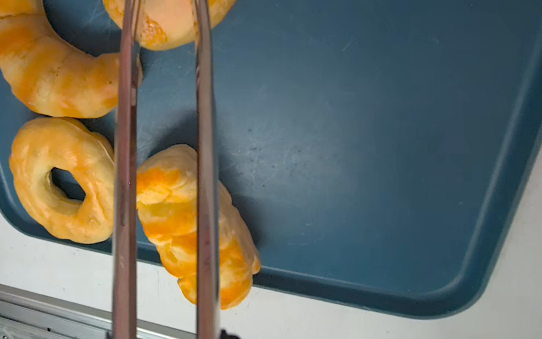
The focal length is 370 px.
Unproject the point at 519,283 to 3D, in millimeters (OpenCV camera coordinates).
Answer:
(144, 64, 284)

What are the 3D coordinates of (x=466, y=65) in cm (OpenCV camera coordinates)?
(9.5, -5.1, 22.5)

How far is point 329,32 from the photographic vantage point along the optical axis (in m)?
0.220

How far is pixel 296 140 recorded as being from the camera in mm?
249

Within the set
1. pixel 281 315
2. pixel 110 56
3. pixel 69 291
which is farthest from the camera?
pixel 69 291

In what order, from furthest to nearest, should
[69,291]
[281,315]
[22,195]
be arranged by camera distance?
[69,291]
[281,315]
[22,195]

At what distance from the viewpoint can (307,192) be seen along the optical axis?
0.265m

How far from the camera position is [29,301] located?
1.243 feet

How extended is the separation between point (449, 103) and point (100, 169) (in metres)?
0.216

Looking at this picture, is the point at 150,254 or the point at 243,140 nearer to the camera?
the point at 243,140

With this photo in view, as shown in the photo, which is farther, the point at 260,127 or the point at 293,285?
the point at 293,285

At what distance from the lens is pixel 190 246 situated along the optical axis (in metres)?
0.238

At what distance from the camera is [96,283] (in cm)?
35.0

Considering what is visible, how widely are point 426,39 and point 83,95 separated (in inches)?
7.69

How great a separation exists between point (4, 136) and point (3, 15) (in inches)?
4.92

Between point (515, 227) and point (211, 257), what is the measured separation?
233 mm

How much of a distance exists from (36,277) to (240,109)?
12.00 inches

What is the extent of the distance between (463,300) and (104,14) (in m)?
0.289

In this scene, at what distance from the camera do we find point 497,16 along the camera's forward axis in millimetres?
215

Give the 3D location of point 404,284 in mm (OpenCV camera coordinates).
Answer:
(84, 72, 293)

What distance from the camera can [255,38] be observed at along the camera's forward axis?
223mm

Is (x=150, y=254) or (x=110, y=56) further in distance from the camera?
(x=150, y=254)

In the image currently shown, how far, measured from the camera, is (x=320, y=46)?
0.223 m
